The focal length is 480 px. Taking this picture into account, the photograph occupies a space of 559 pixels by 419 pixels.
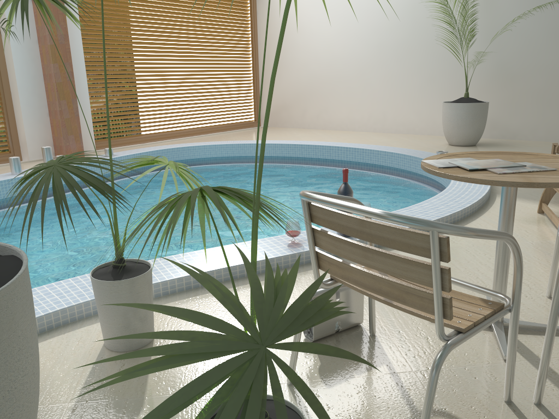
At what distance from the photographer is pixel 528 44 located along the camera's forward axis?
24.3ft

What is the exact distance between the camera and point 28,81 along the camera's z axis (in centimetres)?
672

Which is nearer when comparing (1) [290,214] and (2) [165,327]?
(2) [165,327]

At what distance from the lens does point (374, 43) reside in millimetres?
8928

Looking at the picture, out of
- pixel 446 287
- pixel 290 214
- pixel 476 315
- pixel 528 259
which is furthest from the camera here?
pixel 290 214

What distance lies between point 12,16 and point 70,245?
2678 millimetres

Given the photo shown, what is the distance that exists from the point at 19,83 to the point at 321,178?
14.2 ft

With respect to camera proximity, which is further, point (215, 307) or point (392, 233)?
point (215, 307)

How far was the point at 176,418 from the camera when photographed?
1603 mm

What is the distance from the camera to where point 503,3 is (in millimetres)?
7487

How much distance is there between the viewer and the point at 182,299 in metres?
2.47

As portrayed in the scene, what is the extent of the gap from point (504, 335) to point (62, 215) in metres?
4.45

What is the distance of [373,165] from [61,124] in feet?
14.7

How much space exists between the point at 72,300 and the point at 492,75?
24.7ft

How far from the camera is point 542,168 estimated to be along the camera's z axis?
5.93 feet

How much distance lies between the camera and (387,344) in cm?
201

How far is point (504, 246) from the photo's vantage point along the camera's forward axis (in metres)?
2.00

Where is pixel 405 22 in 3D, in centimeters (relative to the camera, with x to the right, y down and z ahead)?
(222, -329, 849)

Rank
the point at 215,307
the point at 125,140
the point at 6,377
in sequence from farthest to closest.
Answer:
the point at 125,140, the point at 215,307, the point at 6,377

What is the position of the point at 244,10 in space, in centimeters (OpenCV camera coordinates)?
(-76, -431, 1049)

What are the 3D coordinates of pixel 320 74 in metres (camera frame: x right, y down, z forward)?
(0.83, -2.73, 9.79)

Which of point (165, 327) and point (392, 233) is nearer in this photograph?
point (392, 233)

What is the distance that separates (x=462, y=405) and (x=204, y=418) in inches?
50.3
